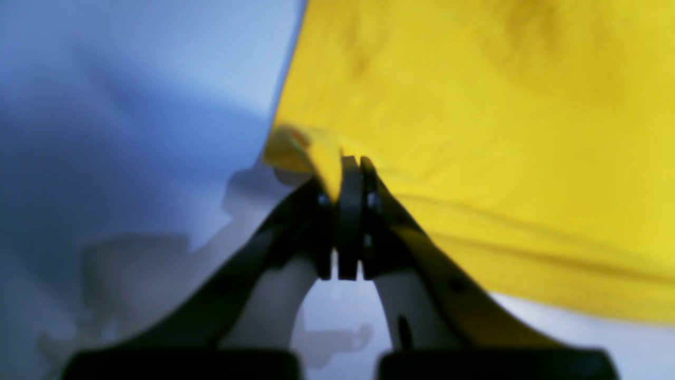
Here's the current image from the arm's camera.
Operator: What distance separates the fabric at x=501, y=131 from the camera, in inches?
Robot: about 7 inches
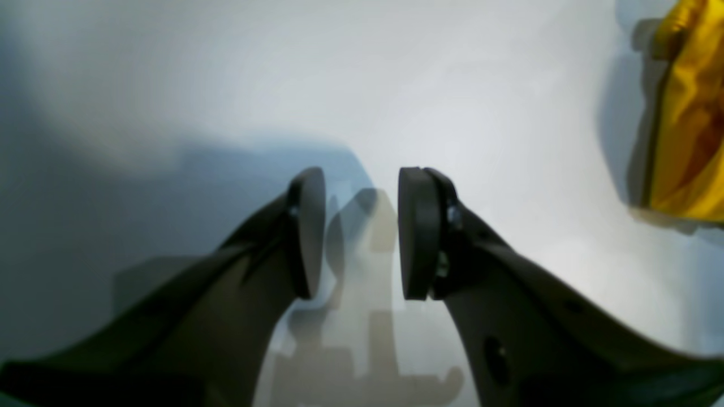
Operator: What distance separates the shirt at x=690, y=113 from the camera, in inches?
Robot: about 6 inches
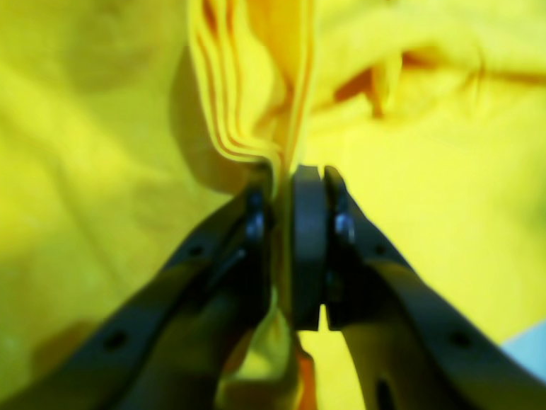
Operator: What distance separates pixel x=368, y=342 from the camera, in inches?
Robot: about 3 inches
